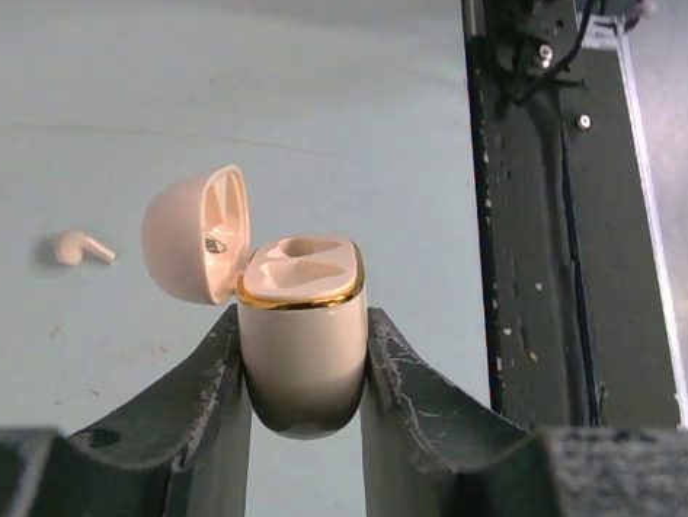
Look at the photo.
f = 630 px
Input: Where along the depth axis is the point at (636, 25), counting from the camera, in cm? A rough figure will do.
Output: about 49 cm
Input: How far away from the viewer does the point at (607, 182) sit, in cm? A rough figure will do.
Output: about 43 cm
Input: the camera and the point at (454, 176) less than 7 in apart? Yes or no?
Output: no
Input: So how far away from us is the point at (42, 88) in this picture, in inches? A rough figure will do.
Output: about 14 in
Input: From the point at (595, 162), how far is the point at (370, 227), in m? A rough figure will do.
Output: about 0.17 m
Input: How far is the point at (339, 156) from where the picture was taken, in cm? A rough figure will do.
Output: about 39 cm
